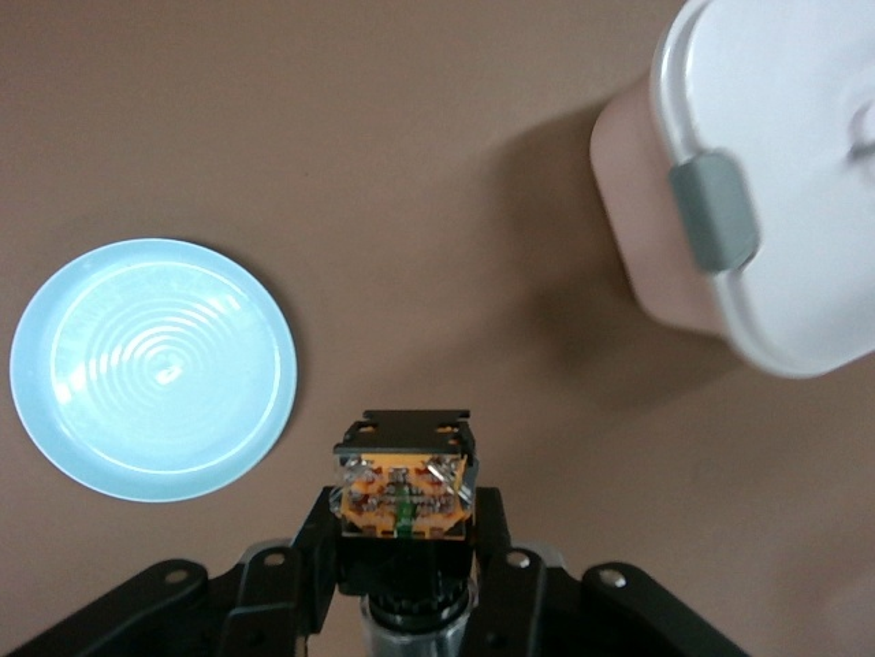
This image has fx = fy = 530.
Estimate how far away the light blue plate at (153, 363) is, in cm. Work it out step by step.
Physical size ≈ 18.5 cm
Edges: (56, 273), (250, 467)
Apparent size = √((250 − 56)² + (467 − 273)²) = 274 px
Depth = focal length × physical size / apparent size = 530 × 18.5 / 274 = 35.8 cm
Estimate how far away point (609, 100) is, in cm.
43.5
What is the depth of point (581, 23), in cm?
42.5
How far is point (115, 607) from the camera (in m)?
0.10
